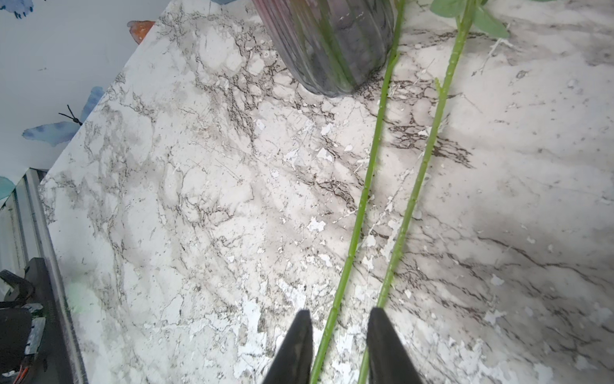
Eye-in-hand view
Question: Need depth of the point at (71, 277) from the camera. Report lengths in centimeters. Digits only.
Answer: 37.7

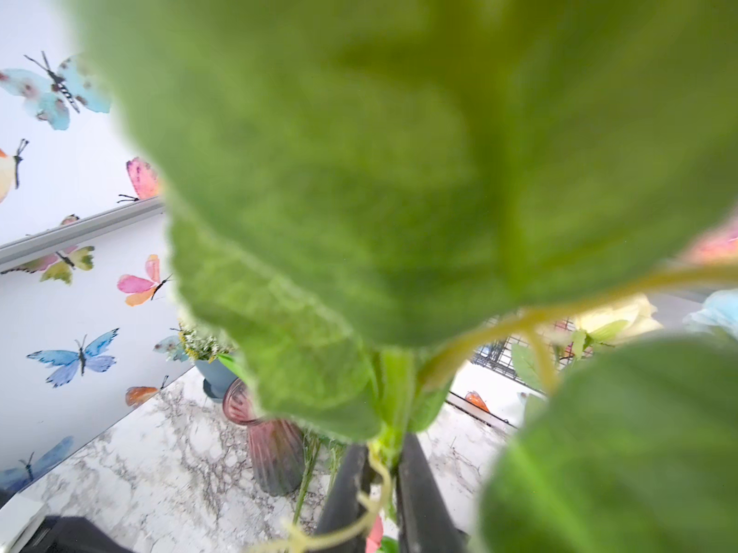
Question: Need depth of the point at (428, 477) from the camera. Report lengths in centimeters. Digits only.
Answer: 7.5

